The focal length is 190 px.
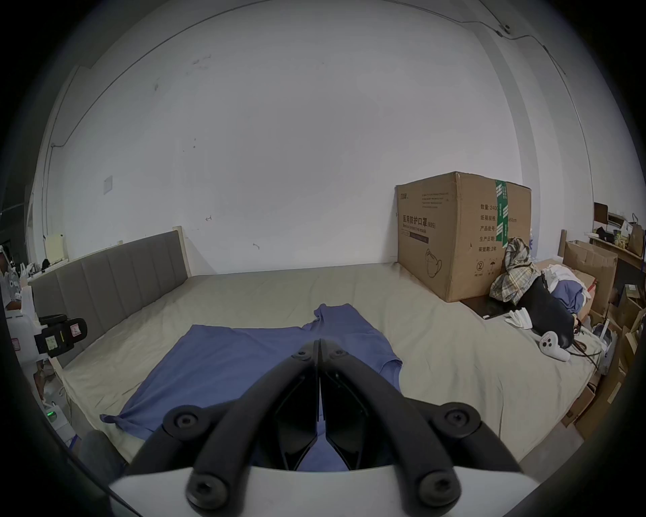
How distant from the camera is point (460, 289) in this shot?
24.71 inches

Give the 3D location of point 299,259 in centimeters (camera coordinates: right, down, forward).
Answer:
(-14.8, 0.5, 122.2)

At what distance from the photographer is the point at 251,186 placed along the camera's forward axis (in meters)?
1.10

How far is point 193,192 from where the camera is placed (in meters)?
1.09

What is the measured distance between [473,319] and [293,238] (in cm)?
103.8

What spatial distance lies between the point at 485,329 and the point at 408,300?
322 millimetres

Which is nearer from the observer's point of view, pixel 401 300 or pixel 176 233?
pixel 401 300

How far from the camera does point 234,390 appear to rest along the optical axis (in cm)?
33.4

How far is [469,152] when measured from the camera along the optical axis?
1.01m

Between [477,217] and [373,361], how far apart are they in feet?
2.04

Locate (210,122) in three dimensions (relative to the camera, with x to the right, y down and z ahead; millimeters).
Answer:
(-789, -954, 959)

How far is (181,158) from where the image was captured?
1014mm

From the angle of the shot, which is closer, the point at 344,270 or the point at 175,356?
the point at 175,356

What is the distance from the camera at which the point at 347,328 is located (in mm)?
562

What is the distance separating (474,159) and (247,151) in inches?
64.59

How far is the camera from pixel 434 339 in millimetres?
456

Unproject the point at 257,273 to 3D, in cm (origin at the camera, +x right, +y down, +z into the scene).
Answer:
(-41.8, 9.2, 116.7)

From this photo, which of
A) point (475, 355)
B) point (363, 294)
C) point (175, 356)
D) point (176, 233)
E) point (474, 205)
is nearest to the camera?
point (475, 355)

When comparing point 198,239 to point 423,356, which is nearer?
point 423,356

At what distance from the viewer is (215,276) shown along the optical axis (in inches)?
45.70

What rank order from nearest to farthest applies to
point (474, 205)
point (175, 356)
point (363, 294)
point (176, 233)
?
point (175, 356)
point (474, 205)
point (363, 294)
point (176, 233)

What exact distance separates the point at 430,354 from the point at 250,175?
1.27 meters

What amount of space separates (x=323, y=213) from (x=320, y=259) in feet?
0.96
